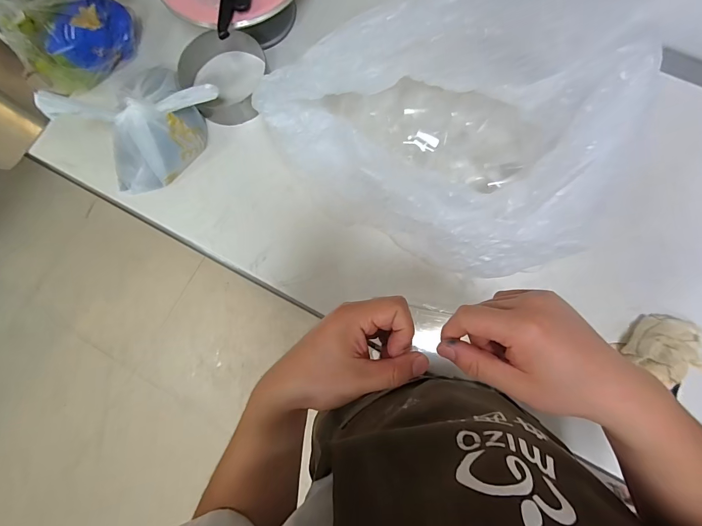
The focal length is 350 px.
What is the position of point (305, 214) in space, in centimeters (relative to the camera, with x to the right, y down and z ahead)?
(-8.7, -9.2, 67.2)

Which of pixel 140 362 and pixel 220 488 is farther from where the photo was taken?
pixel 140 362

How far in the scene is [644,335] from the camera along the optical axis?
562mm

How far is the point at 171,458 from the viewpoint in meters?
1.55

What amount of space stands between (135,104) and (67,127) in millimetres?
244

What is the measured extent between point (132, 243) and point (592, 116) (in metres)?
1.78

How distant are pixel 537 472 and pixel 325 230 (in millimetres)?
490

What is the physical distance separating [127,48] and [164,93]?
0.744ft

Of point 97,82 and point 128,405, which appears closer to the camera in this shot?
point 97,82

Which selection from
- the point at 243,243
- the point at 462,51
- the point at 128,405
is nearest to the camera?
the point at 462,51

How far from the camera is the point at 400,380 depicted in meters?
0.27

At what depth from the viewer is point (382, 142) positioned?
678 millimetres

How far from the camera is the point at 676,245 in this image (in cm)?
62.4

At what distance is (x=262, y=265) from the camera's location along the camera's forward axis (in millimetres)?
670

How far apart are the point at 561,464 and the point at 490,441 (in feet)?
0.21

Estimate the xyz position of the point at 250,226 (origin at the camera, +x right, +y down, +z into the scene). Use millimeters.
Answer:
(-195, -70, 682)

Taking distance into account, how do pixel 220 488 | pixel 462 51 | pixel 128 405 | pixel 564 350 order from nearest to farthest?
pixel 564 350 < pixel 220 488 < pixel 462 51 < pixel 128 405

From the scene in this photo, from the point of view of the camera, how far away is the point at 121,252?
65.61 inches

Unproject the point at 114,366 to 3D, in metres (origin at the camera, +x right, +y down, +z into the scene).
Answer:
(-1.031, 0.453, 1.532)

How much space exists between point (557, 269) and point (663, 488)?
0.42 metres

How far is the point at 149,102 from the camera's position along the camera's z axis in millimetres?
605

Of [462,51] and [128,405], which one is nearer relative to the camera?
[462,51]

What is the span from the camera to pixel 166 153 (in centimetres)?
65.4
